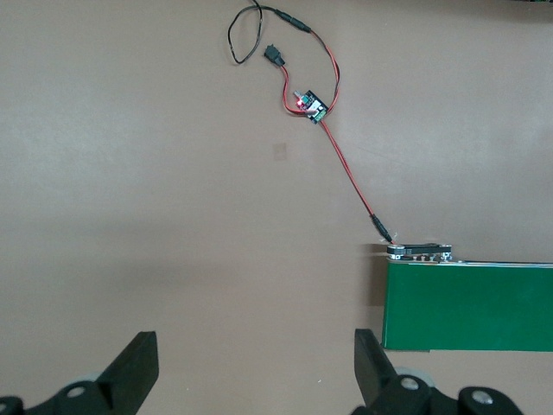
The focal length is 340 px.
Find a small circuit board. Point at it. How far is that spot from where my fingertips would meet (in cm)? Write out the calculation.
Where the fingertips would meet: pixel (258, 338), depth ≈ 16.4 cm
Small circuit board: pixel (308, 101), depth ≈ 57.4 cm
Forward = object depth - fingertip depth = 57.4 - 16.4 = 41.0 cm
Right of the fingertips ≈ 6.0 cm
Down from the fingertips ≈ -25.1 cm
Distance = √(forward² + right² + down²) = √(41.0² + 6.0² + (-25.1)²) = 48.4 cm
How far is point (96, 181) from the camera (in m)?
0.583
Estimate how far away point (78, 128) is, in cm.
57.2
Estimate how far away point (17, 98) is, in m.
0.563
